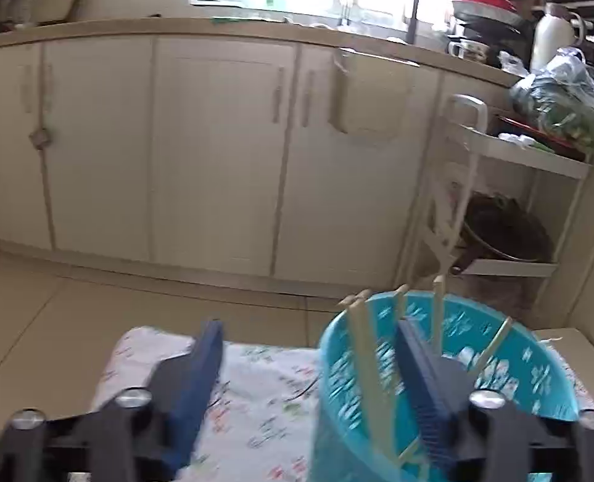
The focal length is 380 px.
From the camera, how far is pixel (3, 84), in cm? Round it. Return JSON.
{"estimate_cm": 82}
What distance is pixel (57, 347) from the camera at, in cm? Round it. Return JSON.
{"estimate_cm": 81}
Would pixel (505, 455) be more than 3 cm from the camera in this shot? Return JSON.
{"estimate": true}
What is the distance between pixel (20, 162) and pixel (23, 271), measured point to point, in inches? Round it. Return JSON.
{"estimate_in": 15}
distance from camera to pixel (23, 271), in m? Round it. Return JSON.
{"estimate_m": 1.05}
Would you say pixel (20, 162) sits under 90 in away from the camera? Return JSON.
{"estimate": true}
